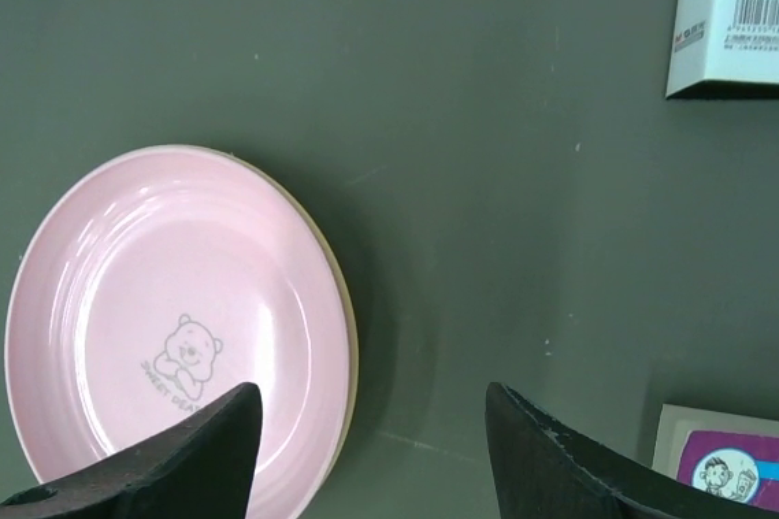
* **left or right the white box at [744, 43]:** Right
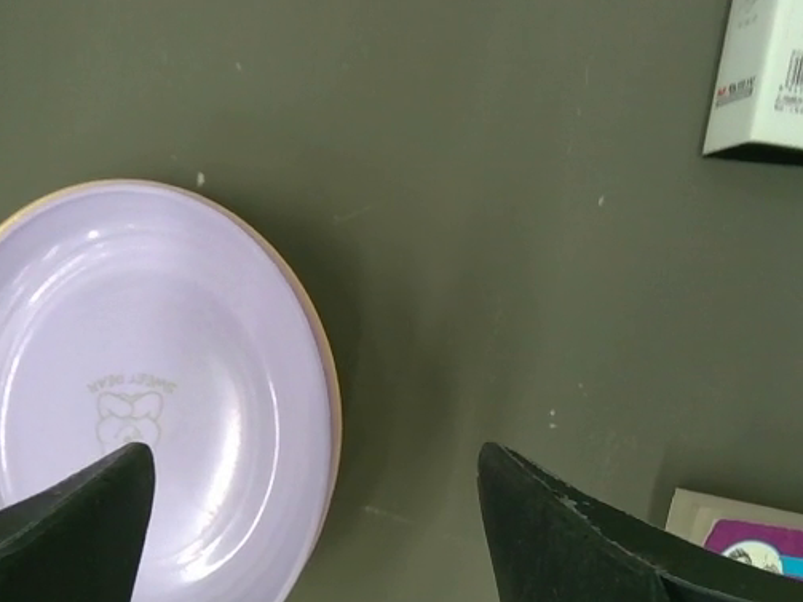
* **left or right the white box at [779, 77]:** Right
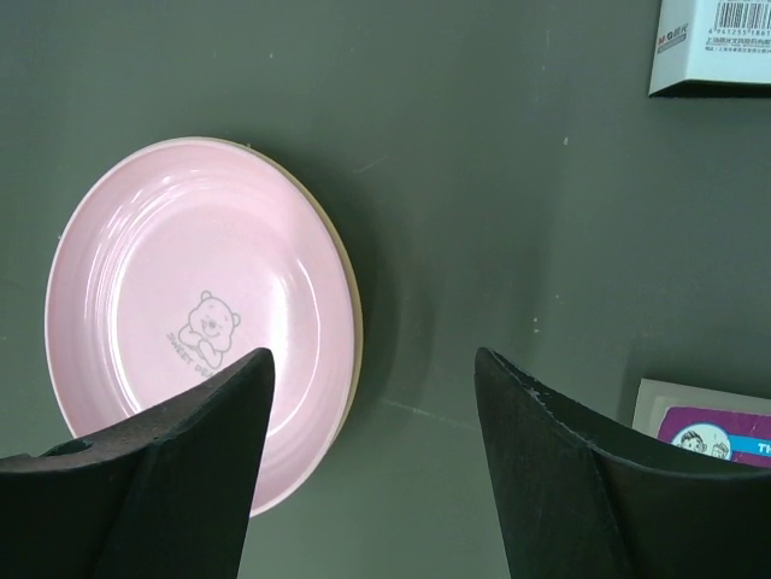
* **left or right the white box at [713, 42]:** Right
